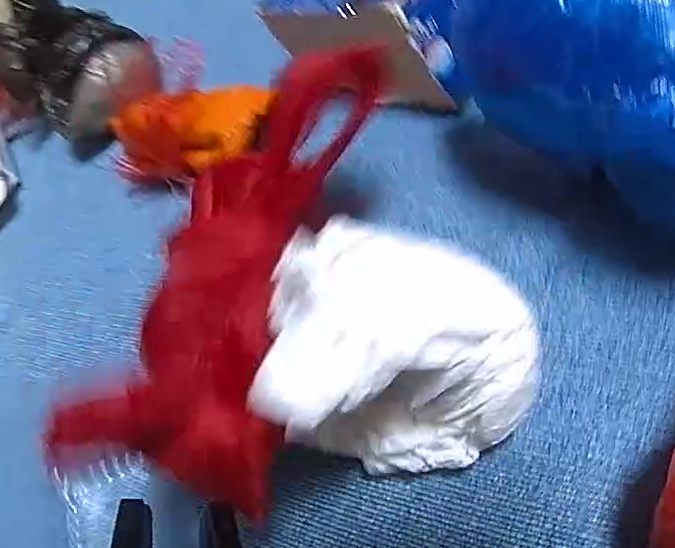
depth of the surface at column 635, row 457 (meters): 0.12
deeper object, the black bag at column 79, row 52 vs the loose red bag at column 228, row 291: black bag
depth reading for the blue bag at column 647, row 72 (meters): 0.11
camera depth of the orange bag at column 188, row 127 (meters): 0.20
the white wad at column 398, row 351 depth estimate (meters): 0.11
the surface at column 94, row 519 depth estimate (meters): 0.17
